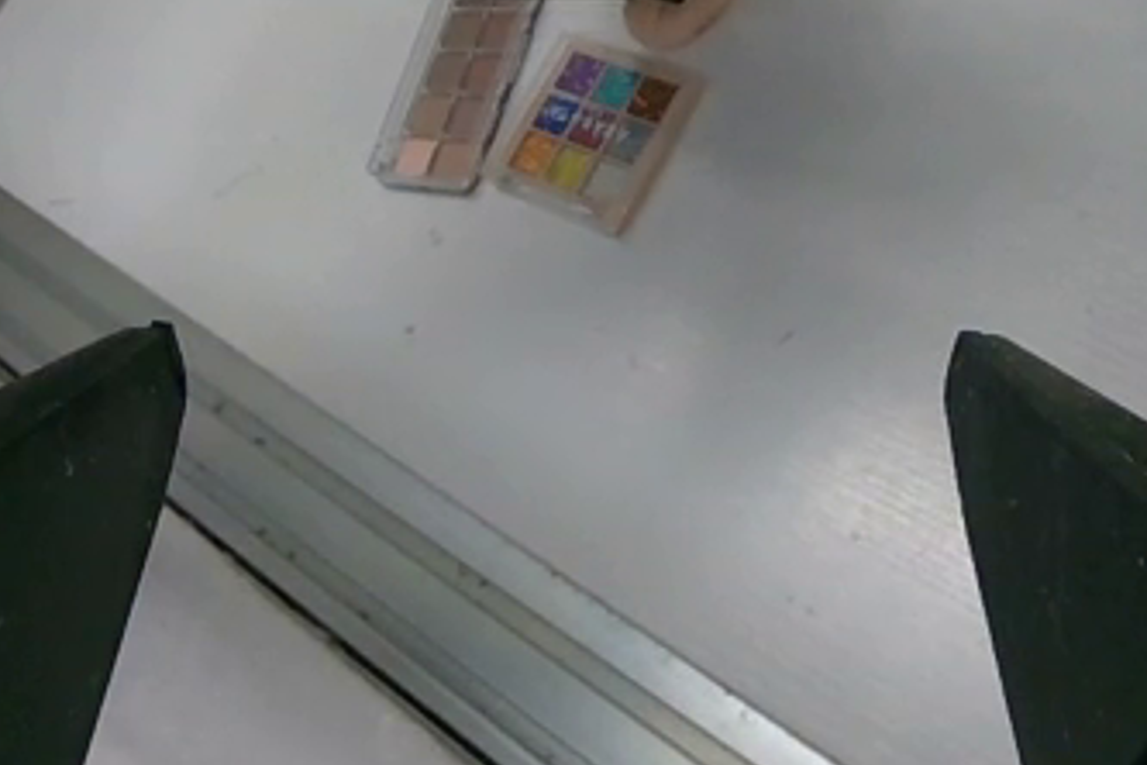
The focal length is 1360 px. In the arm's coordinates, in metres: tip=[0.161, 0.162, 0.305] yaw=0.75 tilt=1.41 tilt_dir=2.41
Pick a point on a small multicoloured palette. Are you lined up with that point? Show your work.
Small multicoloured palette: pixel (590, 146)
Going straight down, the gripper lands at: (1082, 720)
Offset right in the picture ≈ -0.154 m
Offset up in the picture ≈ 0.223 m
Picture right, in the arm's axes = (cos(yaw), sin(yaw)) = (cos(0.75), sin(0.75)) = (0.732, 0.682)
Picture up, in the arm's axes = (-sin(yaw), cos(yaw)) = (-0.682, 0.732)
Move = offset right × picture right + offset up × picture up = -0.154 × (0.732, 0.682) + 0.223 × (-0.682, 0.732) = (-0.265, 0.058) m
New position = tip + move = (0.161, 0.162) + (-0.265, 0.058) = (-0.104, 0.220) m
Distance to move = √((-0.265)² + 0.058²) = 0.271 m
Lined up (within 0.02 m)? 0.271 ≥ 0.02, so no
